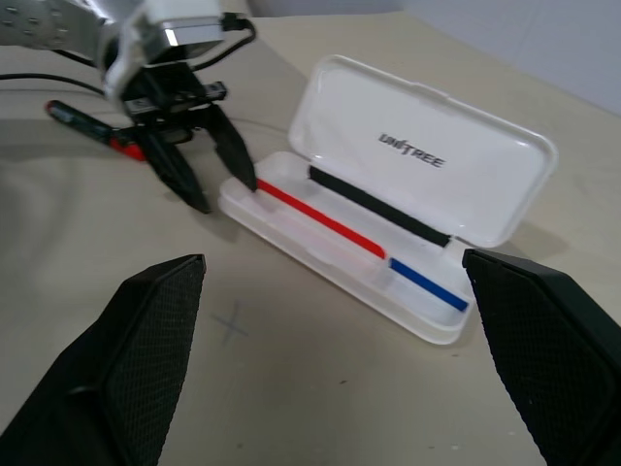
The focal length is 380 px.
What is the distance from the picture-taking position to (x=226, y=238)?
287mm

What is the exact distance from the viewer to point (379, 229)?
0.312 meters

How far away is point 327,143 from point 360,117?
0.036m

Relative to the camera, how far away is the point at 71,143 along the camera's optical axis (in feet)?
1.152

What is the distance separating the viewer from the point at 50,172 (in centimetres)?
31.8

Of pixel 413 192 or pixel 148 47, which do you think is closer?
pixel 148 47

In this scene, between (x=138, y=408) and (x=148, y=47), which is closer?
(x=138, y=408)

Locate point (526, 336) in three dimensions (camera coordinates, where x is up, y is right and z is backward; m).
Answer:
(-0.020, 0.043, -0.074)

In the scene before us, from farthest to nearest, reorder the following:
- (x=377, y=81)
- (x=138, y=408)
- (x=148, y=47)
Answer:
(x=377, y=81), (x=148, y=47), (x=138, y=408)

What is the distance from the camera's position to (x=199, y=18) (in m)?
0.215

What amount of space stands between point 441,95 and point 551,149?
8.4cm

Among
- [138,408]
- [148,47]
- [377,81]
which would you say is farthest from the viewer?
[377,81]

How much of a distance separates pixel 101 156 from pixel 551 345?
366mm

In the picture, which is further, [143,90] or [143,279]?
[143,90]

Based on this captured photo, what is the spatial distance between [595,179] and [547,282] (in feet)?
1.471

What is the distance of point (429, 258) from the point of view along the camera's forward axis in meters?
0.294

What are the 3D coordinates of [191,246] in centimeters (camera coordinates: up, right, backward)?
(-1.0, -8.1, -27.6)

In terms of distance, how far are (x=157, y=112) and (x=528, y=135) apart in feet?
0.851

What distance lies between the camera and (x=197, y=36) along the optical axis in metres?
0.217

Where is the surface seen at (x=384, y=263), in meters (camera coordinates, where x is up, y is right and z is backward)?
(-0.023, 0.058, -0.283)

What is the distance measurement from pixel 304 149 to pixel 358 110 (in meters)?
0.059

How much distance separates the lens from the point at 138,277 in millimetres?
77

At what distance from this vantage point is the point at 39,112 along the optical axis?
376mm
